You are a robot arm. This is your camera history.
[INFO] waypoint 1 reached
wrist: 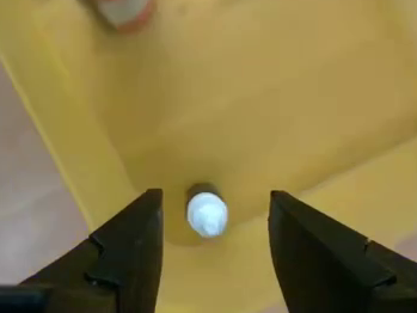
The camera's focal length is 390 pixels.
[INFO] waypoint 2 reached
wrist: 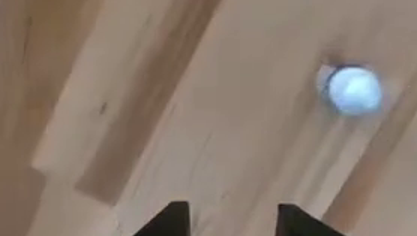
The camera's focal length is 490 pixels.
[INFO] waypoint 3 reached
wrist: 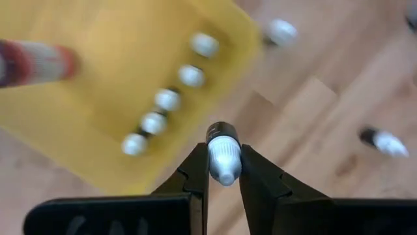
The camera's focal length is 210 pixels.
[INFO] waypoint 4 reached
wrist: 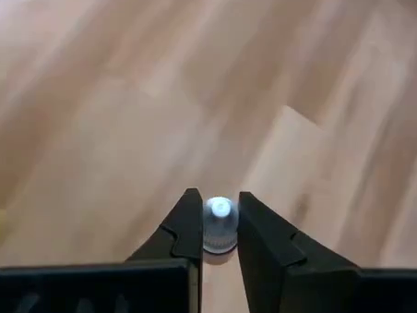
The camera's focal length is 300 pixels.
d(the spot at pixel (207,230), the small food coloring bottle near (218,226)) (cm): 2.0
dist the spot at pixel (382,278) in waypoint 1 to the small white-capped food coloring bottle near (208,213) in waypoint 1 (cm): 11.3
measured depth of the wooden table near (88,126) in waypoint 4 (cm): 20.7
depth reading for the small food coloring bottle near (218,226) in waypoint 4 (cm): 9.4
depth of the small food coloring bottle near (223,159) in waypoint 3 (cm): 9.5
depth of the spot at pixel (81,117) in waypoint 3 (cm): 23.1
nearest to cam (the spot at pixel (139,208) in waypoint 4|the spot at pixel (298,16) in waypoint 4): spot at pixel (139,208) in waypoint 4
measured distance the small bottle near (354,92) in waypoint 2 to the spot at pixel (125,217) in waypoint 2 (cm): 11.7
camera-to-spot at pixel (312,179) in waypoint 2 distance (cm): 21.9
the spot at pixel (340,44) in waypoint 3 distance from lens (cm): 21.9
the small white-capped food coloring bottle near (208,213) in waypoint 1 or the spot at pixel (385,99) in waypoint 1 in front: small white-capped food coloring bottle near (208,213) in waypoint 1
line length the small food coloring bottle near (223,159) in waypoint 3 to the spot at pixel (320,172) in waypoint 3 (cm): 21.2
